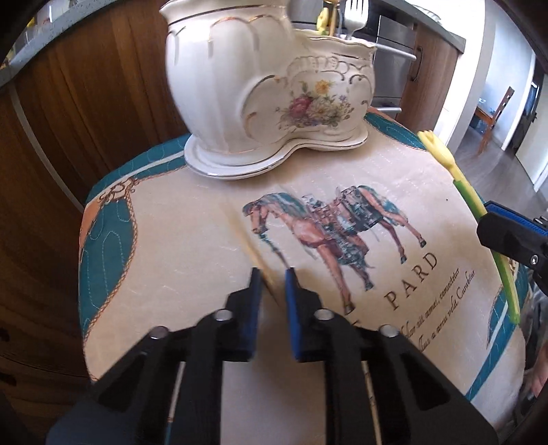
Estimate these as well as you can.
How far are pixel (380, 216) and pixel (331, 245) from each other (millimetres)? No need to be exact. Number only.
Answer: 53
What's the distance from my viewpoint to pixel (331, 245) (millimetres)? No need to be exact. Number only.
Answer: 141
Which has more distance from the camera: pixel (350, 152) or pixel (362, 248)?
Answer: pixel (350, 152)
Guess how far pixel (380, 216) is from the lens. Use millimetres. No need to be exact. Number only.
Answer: 154
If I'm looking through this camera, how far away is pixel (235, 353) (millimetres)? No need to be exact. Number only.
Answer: 65
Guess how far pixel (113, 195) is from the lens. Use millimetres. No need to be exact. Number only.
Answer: 166
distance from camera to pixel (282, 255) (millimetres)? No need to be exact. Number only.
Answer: 137
